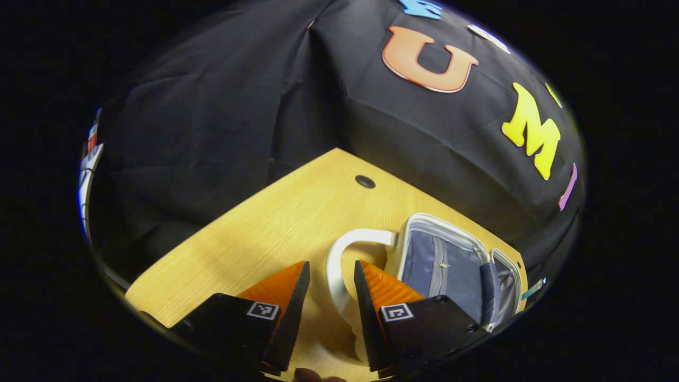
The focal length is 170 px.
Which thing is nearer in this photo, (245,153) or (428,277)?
(428,277)

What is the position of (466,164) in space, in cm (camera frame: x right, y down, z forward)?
(38.2, -9.6, 39.0)

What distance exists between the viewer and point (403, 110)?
0.392 metres

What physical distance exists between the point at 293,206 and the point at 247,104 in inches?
15.90

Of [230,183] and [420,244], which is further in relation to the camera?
[230,183]

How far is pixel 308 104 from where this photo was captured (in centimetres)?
46.7

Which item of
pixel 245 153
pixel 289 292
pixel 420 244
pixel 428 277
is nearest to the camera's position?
pixel 289 292

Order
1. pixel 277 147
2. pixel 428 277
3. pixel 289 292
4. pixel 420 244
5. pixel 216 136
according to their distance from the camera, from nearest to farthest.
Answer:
pixel 289 292
pixel 428 277
pixel 420 244
pixel 216 136
pixel 277 147

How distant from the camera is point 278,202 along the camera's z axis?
8.95 inches

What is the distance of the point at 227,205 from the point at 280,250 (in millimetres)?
504

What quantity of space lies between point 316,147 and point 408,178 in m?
0.316

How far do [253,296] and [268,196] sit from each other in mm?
175

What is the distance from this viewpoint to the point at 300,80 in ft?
1.365

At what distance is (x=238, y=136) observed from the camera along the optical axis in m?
0.425

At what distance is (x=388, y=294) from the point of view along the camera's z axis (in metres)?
0.085

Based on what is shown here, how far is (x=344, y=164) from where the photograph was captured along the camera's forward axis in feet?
1.404

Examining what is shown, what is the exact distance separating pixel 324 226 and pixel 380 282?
0.131 metres

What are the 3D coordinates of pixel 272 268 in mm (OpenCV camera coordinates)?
(-66, 86, 144)

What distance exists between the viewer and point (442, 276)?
5.96 inches

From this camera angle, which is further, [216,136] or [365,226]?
[216,136]

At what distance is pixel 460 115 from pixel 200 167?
2.605 ft

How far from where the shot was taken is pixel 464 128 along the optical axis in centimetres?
34.6

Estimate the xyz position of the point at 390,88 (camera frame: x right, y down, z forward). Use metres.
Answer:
(0.145, -0.334, 0.371)
